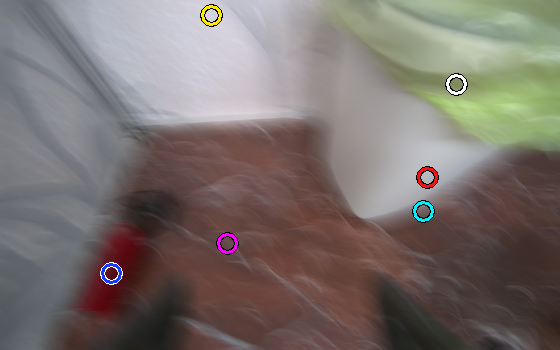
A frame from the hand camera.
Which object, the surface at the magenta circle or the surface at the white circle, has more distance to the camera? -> The surface at the magenta circle.
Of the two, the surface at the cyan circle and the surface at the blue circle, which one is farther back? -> The surface at the cyan circle.
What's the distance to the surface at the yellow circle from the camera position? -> 0.372m.
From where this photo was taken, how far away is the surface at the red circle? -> 0.223m.
